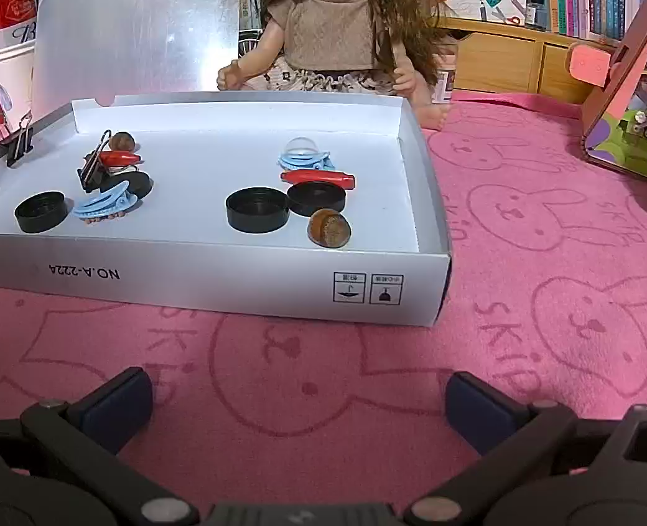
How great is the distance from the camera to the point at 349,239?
0.237 metres

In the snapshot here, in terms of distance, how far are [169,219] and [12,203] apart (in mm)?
129

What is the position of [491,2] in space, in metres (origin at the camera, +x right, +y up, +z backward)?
(0.193, 0.293, -0.441)

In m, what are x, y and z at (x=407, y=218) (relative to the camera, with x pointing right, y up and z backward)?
(0.047, 0.025, -0.257)

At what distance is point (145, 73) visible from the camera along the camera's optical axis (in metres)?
0.414

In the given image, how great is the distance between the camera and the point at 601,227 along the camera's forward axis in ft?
0.865

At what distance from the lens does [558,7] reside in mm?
441

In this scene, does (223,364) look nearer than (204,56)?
Yes

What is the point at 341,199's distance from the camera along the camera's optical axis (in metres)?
0.258

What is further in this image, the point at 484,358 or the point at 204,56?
the point at 204,56

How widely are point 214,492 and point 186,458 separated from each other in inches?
0.61

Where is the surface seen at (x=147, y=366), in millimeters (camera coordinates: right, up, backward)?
(-66, -39, -164)

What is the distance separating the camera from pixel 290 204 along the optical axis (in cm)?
25.5

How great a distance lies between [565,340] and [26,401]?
0.730 ft

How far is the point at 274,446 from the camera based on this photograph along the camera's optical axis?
14.1 cm

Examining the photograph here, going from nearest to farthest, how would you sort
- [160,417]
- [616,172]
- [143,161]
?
1. [160,417]
2. [143,161]
3. [616,172]

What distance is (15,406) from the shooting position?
14.2 cm

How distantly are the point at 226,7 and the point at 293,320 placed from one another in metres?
0.363

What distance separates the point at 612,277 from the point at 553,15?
1.297 ft

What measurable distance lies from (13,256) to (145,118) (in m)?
0.221

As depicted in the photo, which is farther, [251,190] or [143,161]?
[143,161]

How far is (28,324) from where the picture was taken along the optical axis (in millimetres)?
177

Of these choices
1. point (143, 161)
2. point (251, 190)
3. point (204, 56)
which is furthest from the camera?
point (204, 56)
